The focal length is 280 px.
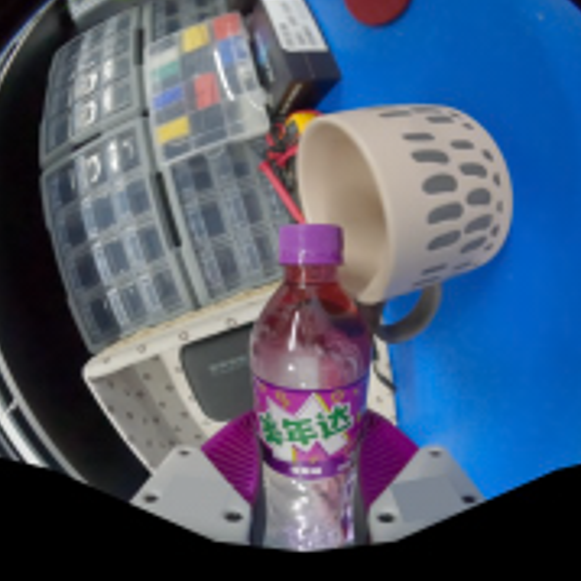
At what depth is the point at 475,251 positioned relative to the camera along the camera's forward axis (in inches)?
4.40

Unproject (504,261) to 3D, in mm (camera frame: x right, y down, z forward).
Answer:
(125, -18, 131)

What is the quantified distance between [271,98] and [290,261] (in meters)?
0.244

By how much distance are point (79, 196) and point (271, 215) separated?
266 millimetres

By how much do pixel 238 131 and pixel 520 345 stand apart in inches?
12.46

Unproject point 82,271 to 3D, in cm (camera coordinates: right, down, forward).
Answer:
(-27.4, -2.6, 29.7)

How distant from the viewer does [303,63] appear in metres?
0.195

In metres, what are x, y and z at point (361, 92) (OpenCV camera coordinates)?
(0.059, -0.172, 0.196)

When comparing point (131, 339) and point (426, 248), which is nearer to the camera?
point (426, 248)

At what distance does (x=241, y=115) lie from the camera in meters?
0.259

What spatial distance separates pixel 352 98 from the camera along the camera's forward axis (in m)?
0.213

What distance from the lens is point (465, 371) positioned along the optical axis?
195mm

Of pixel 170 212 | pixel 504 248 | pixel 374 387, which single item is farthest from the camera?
pixel 374 387

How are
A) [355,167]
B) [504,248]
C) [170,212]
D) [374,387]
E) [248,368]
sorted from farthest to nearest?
[374,387], [170,212], [248,368], [355,167], [504,248]

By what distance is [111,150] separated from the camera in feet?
0.910

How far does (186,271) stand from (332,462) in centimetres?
29.2

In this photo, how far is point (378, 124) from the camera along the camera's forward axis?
92 mm

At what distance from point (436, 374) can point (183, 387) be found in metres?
0.309

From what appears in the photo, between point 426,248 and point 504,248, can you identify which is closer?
point 426,248

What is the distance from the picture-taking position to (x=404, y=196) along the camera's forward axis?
8.8 cm

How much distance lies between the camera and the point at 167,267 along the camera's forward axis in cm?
33.1

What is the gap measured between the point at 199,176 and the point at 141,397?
0.989ft

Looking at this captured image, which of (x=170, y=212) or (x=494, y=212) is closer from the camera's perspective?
(x=494, y=212)
